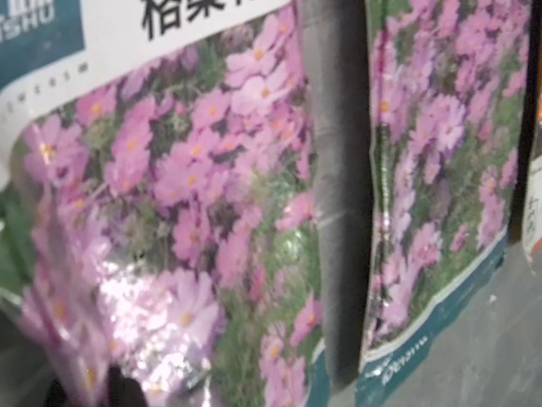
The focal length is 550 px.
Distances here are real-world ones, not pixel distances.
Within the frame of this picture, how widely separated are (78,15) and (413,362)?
0.581 feet

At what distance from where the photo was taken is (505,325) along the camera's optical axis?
1.008 ft

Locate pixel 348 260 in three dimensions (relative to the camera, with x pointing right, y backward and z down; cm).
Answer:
(2.1, -18.6, 1.5)

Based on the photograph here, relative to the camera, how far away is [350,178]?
0.174 meters

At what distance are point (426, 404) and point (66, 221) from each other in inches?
8.06

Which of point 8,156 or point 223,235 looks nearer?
point 8,156

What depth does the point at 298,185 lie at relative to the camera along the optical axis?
0.466 ft

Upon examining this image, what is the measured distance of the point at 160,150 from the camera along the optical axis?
102 mm

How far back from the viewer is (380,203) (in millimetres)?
170

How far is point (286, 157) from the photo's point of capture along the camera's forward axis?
5.30 inches

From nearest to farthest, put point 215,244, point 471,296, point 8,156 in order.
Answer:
point 8,156 → point 215,244 → point 471,296

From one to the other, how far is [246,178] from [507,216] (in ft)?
0.538

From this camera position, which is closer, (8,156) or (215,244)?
(8,156)

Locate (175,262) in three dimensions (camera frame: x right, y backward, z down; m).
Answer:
(-0.020, -0.112, 0.011)

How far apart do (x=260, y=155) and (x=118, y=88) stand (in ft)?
0.143

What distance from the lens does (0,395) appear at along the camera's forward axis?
104mm

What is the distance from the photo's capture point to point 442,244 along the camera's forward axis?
0.211 meters

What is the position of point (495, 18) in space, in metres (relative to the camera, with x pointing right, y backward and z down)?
(0.069, -0.197, -0.057)

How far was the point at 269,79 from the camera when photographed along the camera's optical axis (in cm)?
12.2

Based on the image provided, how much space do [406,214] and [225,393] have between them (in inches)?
3.11

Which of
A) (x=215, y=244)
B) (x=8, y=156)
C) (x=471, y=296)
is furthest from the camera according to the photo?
(x=471, y=296)

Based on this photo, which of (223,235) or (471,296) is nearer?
(223,235)
